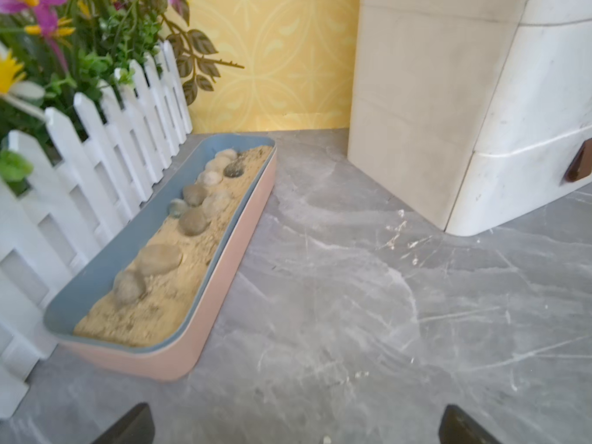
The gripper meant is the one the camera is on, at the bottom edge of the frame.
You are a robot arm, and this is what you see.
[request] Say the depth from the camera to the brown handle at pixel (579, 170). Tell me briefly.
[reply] Approximately 278 mm.
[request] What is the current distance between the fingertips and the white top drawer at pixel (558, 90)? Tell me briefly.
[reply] My estimate: 277 mm.
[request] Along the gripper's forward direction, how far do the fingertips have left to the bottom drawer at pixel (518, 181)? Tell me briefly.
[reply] About 193 mm along the axis.
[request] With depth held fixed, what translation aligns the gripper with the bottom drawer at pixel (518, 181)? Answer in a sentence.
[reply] Adjust 197 mm right and 26 mm up.
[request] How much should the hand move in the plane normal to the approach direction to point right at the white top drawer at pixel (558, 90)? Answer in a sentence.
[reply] Move 193 mm right and 92 mm up.
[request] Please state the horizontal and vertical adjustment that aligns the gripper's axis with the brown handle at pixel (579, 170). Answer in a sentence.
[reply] You'd move 273 mm right and 29 mm up.
